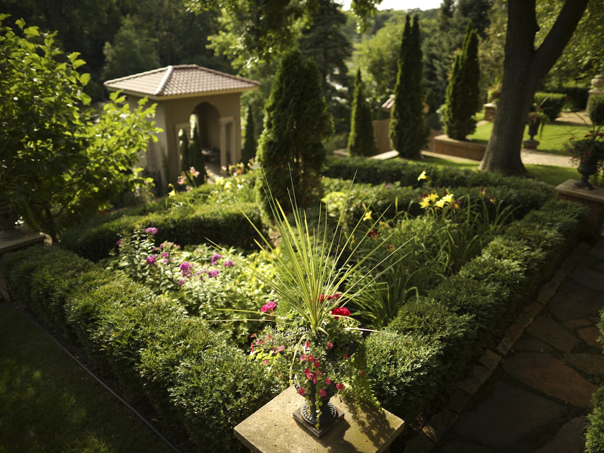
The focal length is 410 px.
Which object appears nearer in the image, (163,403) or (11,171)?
(163,403)

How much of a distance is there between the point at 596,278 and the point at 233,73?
114 feet

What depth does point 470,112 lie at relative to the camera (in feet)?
38.3

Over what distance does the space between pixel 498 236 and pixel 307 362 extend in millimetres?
3225

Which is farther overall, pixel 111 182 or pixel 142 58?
pixel 142 58

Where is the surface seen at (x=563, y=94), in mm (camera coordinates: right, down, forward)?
(9206, -4634, 14298)

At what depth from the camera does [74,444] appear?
2777 millimetres

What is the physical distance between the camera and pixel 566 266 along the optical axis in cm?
487

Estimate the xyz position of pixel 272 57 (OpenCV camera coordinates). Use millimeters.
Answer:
(-648, -3660, 8952)

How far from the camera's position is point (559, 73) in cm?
1368

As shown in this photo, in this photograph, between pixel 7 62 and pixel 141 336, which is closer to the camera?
pixel 141 336

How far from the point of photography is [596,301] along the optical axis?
4237 millimetres

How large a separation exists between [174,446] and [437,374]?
1823mm

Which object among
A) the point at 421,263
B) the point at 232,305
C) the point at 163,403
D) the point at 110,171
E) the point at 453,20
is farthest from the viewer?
the point at 453,20

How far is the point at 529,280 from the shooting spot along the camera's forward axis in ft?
12.3

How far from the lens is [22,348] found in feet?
12.5

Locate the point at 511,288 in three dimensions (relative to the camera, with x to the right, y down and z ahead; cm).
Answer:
(181, 54, 351)

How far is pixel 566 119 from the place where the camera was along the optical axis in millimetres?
14767

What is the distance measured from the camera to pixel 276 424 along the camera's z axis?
2.14 metres

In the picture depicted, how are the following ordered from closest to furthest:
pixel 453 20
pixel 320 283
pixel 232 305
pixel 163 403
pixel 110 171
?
pixel 320 283, pixel 163 403, pixel 232 305, pixel 110 171, pixel 453 20

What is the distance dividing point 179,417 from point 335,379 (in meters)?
1.15

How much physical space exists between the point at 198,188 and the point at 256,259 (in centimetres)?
260

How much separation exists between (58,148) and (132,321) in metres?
2.63
